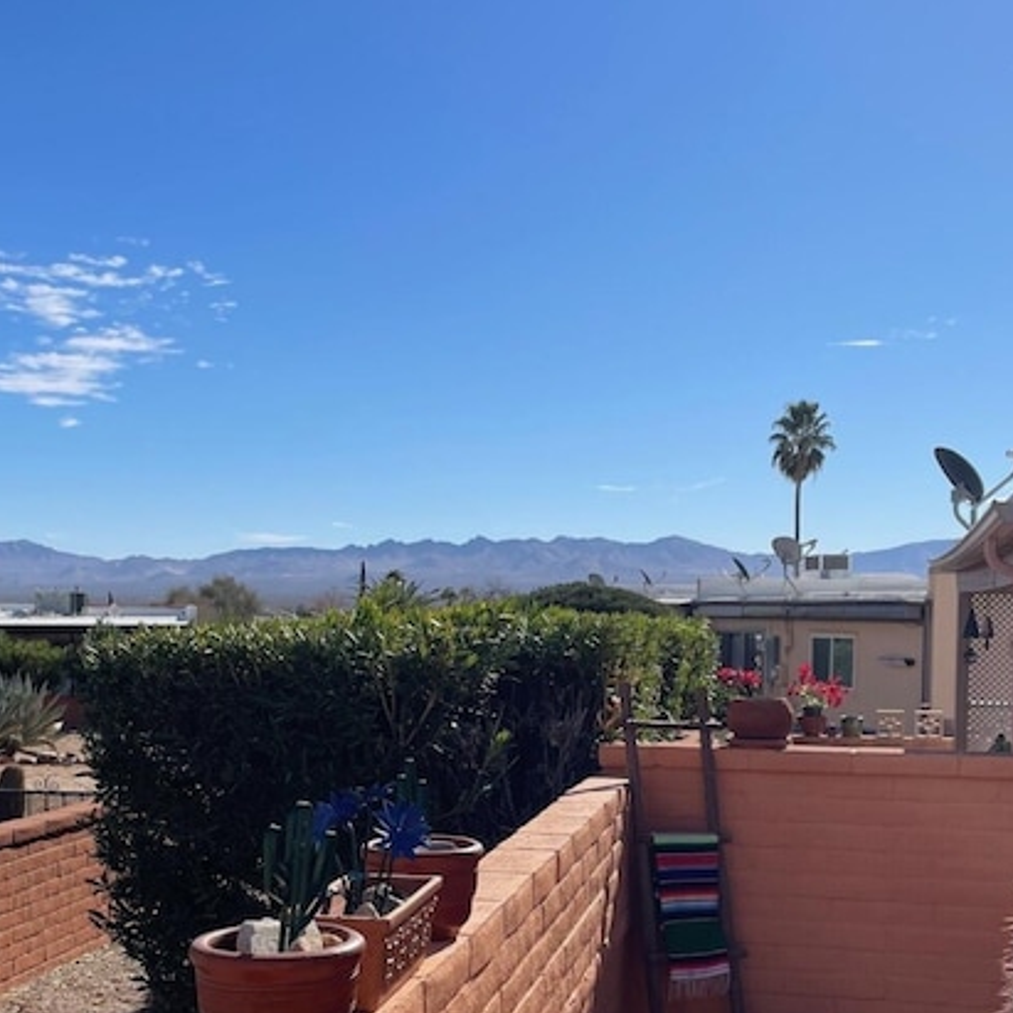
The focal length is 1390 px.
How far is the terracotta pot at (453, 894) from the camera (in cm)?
321.9
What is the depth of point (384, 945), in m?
2.620
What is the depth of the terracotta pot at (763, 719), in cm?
632.8
